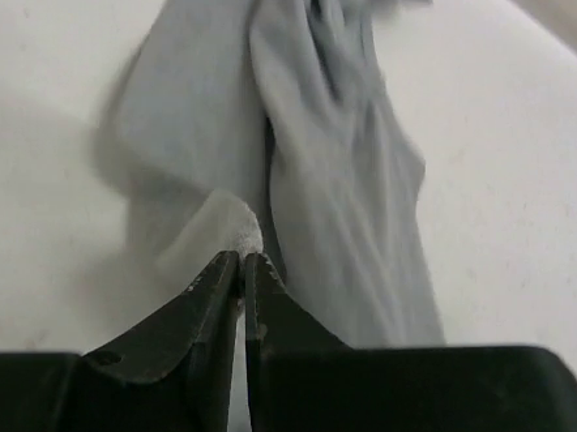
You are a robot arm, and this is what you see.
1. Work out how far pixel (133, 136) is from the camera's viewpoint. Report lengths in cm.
Somewhere near 32.3 centimeters.
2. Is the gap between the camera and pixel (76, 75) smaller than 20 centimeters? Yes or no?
No.
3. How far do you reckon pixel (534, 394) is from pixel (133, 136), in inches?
Close to 12.5 inches.
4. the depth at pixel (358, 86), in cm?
Somewhere near 43.6 centimeters.
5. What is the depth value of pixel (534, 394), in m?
It's 0.034 meters away.
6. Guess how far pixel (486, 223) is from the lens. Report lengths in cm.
50.4 centimeters or so.
